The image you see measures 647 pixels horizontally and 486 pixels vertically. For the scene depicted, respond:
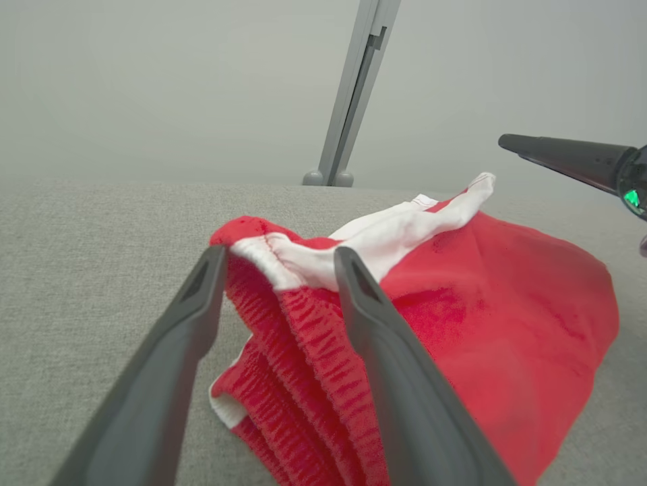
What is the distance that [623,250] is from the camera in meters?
0.386

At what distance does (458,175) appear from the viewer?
0.768 metres

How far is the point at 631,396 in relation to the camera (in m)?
0.216

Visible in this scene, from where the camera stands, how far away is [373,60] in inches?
21.83

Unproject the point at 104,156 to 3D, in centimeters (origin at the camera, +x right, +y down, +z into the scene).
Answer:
(-37.2, -14.7, 52.2)

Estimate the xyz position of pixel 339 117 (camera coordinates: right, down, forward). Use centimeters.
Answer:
(2.8, -22.6, 59.8)

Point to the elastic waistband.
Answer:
[292,260]

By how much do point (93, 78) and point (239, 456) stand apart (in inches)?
21.49

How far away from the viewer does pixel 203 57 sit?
0.471 m

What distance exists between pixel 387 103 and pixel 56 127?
0.560 m

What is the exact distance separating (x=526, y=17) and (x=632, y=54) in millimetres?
286

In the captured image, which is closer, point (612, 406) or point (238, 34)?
point (612, 406)

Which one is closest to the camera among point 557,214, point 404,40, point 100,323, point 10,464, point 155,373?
point 155,373

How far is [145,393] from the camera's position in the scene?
0.059 meters

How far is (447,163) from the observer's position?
0.740 metres

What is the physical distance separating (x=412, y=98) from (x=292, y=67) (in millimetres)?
235

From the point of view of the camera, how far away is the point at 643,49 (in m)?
0.671

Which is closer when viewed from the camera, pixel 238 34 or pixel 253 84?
pixel 238 34
